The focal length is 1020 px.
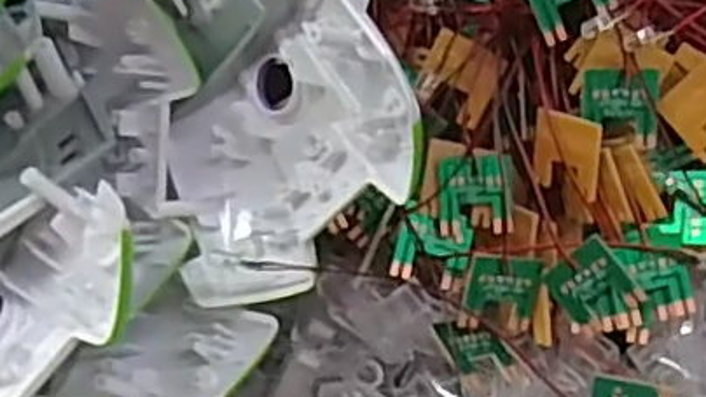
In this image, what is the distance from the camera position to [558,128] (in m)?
0.314

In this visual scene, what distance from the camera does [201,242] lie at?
12.78 inches

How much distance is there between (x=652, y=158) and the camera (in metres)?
0.325

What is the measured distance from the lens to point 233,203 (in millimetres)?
327

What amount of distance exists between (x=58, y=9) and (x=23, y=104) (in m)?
0.030

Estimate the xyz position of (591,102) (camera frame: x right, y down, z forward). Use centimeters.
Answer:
(7.4, -3.0, 30.9)

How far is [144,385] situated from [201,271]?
3.7 cm

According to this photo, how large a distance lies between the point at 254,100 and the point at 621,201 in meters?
0.118

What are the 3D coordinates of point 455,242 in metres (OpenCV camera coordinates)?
(0.034, 0.014, 0.331)

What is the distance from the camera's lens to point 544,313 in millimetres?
326

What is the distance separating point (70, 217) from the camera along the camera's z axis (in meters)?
0.294

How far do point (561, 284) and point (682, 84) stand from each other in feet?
0.241

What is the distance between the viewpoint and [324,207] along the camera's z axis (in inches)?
11.87

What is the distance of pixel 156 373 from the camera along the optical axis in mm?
322

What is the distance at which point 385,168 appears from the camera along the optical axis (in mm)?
289

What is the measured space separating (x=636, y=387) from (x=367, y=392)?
86 mm

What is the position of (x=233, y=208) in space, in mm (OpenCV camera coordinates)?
(-36, 3, 327)
